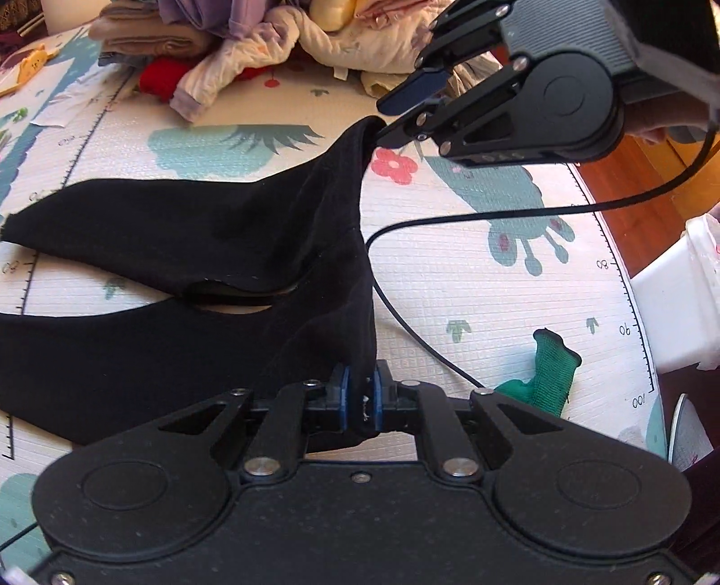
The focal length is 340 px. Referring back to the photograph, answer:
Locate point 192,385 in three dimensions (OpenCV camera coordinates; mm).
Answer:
(-127, 71, 222)

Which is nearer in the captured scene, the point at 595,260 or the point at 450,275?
the point at 450,275

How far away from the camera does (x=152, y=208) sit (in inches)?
10.64

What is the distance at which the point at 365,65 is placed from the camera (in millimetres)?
390

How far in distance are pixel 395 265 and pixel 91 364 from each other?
28.9 cm

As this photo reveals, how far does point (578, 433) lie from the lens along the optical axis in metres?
0.06

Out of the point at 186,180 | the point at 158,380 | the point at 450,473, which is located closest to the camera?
the point at 450,473

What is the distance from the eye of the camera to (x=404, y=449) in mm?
241

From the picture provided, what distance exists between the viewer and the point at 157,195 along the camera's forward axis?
0.28 m

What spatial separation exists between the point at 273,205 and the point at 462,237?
0.654ft

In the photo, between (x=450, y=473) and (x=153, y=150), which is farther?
(x=153, y=150)

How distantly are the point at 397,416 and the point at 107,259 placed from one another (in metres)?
0.28

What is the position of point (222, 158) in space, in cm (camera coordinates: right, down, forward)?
(-15.4, -14.7, 32.7)

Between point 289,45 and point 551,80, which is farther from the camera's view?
point 289,45

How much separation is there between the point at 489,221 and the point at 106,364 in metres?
0.42

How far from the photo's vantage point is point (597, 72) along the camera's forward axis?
0.244ft

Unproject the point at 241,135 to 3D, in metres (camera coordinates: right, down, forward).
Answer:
(-0.142, -0.185, 0.348)

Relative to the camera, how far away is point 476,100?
0.394 feet

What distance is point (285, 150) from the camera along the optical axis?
0.35 meters

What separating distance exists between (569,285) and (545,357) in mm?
141

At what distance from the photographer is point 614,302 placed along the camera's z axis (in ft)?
1.21

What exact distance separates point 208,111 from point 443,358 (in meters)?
0.41

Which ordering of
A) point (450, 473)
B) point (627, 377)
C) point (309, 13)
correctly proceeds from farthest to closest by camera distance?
point (309, 13), point (627, 377), point (450, 473)
